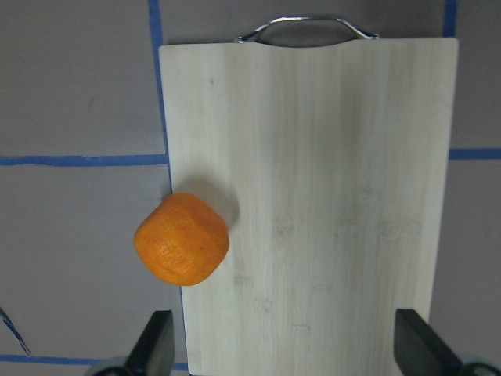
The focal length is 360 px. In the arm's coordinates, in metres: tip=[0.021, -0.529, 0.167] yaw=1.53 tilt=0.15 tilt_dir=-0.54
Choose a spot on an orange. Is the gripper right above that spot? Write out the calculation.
Orange: at (182, 243)
Going straight down, the gripper lands at: (281, 204)
Gap right in the image: about -0.076 m
Gap up in the image: about -0.011 m
Image right, in the arm's axes = (cos(yaw), sin(yaw)) = (cos(1.53), sin(1.53)) = (0.041, 0.999)
Image up, in the arm's axes = (-sin(yaw), cos(yaw)) = (-0.999, 0.041)
Move = gap right * image right + gap up * image up = -0.076 * (0.041, 0.999) + (-0.011) * (-0.999, 0.041) = (0.008, -0.076) m
New position = tip + move = (0.021, -0.529) + (0.008, -0.076) = (0.029, -0.605) m
Distance to move = sqrt(0.008^2 + (-0.076)^2) = 0.076 m
Lined up (within 0.02 m)? 0.076 >= 0.02, so no
